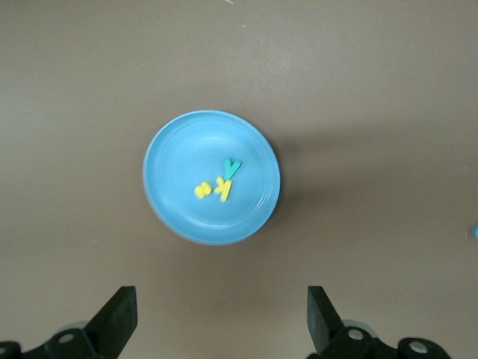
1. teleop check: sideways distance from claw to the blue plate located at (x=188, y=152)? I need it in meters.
Roughly 0.067 meters left for the blue plate located at (x=188, y=152).
